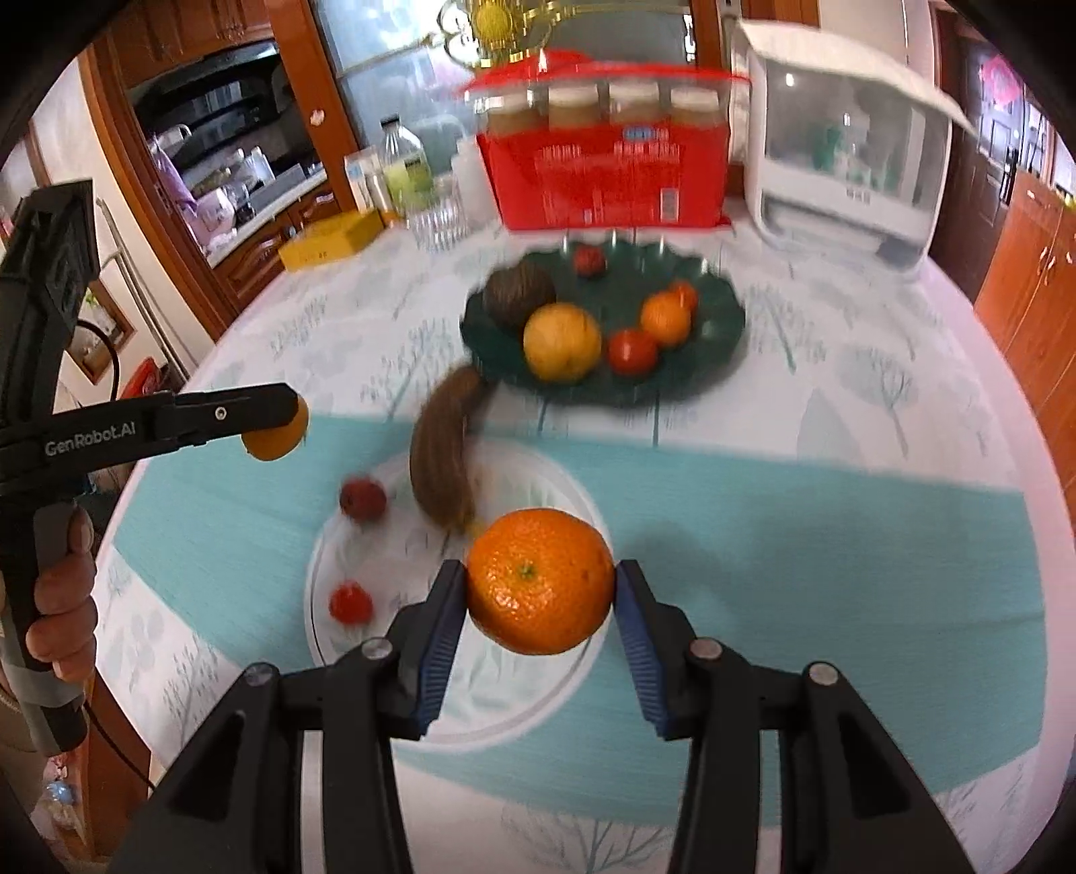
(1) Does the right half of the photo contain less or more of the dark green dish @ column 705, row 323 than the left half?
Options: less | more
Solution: more
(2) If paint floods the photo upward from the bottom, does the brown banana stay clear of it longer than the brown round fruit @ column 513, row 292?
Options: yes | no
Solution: no
